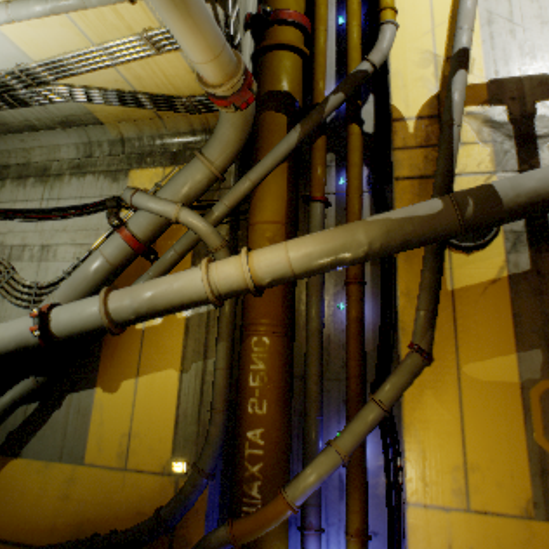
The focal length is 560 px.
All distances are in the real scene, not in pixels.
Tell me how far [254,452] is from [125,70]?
17.5 ft

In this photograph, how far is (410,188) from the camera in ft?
25.5

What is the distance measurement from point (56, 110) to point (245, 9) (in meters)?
3.61

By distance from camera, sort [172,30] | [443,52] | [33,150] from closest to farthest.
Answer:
[172,30] < [443,52] < [33,150]

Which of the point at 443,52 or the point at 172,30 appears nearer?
the point at 172,30

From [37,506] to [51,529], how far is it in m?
0.37

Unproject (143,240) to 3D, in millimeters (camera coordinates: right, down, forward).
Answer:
(-1923, -520, 7982)

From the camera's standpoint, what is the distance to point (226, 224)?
27.5 ft

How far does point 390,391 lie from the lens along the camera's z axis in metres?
6.88

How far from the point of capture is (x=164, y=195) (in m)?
7.92

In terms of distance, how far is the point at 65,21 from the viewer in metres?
6.35

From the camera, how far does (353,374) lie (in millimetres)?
7467

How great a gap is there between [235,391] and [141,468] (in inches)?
62.6

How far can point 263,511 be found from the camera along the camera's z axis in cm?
672

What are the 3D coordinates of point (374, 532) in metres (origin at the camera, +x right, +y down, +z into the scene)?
(1.17, 3.04, 7.41)

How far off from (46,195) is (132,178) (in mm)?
1705

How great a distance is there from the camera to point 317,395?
24.8 feet

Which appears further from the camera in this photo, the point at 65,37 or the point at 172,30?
the point at 65,37

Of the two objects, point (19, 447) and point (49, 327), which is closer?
point (49, 327)

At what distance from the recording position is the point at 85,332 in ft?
24.1

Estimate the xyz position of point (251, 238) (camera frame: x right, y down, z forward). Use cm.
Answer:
(-36, -55, 802)

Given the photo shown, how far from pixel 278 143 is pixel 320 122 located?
69 centimetres

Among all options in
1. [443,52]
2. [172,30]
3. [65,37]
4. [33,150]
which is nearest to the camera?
[172,30]
